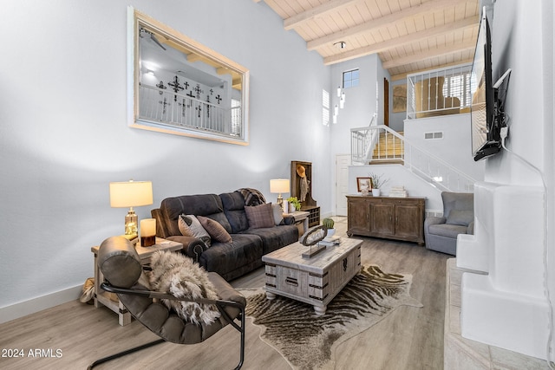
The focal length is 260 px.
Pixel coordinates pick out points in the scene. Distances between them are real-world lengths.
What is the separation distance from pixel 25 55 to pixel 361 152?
6.58 metres

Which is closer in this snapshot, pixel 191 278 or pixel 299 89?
pixel 191 278

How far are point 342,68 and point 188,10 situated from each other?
566cm

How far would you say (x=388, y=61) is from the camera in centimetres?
850

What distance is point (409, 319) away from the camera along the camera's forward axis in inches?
89.3

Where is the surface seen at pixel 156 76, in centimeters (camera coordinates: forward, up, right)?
(339, 141, -157)

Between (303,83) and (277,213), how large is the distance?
3938 mm

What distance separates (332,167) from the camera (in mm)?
8211

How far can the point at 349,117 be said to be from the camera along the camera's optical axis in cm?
808

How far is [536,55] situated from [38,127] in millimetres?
3592

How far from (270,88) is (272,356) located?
4952 mm

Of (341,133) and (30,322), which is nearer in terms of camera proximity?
(30,322)

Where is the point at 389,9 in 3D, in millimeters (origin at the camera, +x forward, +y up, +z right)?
(5520, 3720, 2373)

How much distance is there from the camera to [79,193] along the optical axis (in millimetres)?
2719

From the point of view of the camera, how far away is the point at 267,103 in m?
5.46

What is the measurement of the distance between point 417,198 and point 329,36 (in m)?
4.54

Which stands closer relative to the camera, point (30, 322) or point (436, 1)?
point (30, 322)

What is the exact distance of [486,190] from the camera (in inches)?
55.6

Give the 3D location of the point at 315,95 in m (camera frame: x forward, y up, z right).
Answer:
(7.33, 2.51, 1.06)

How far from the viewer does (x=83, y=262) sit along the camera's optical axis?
108 inches

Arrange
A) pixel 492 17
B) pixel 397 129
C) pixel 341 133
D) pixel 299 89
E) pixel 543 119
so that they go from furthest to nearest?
pixel 397 129 > pixel 341 133 > pixel 299 89 > pixel 492 17 > pixel 543 119

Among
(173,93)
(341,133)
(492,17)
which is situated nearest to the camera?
(492,17)

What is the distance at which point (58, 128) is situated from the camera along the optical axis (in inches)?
101
